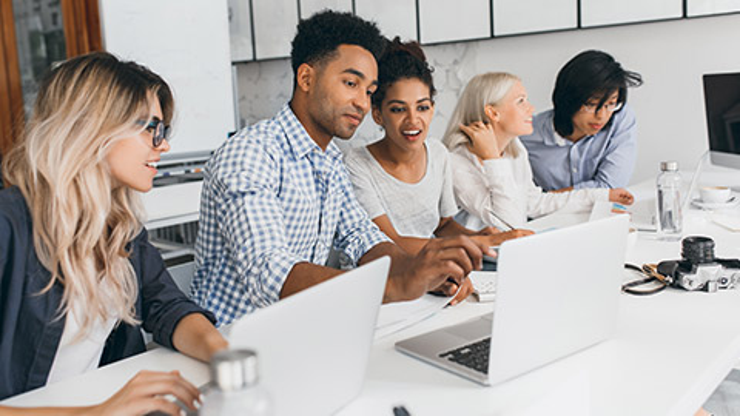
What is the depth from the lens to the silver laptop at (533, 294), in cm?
99.1
